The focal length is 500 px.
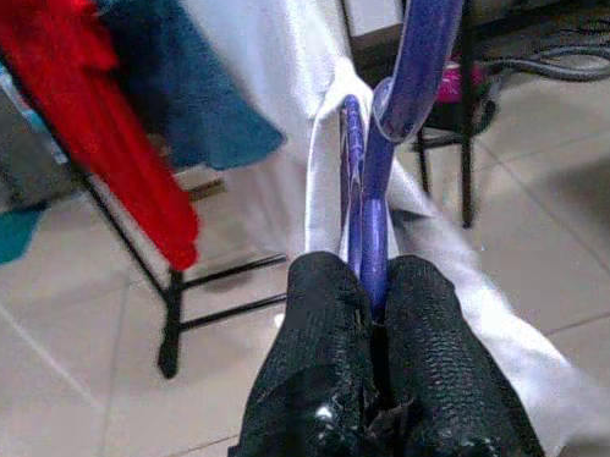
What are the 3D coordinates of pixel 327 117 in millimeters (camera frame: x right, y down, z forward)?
(7, -35, 154)

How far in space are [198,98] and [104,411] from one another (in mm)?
695

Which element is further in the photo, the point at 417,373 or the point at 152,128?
the point at 152,128

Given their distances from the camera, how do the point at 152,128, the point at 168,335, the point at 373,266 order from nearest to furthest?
the point at 373,266, the point at 152,128, the point at 168,335

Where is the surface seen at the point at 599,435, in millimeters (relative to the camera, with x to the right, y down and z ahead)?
(480, 338, 783)

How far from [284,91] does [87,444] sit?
0.785 m

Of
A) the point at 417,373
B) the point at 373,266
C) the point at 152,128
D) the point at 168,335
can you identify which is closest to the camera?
the point at 417,373

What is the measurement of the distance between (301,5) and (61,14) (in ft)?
1.057

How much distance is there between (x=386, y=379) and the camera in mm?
68

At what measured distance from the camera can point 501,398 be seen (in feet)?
0.197

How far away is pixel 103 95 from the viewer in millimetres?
771

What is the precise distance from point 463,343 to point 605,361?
0.980 metres

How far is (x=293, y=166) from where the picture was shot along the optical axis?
90.8 centimetres

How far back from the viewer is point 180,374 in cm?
105.7

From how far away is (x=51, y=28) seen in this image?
687 millimetres

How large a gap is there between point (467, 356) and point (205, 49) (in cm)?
71.4

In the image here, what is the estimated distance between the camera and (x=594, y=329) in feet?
2.994

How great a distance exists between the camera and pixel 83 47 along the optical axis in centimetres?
70.7

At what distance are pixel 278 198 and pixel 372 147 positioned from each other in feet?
2.940

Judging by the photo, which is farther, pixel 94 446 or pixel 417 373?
pixel 94 446

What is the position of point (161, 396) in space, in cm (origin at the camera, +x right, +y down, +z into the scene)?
(-29.4, 34.6, 102.9)

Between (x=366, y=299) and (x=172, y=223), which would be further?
(x=172, y=223)

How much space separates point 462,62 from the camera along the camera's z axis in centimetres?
89.5
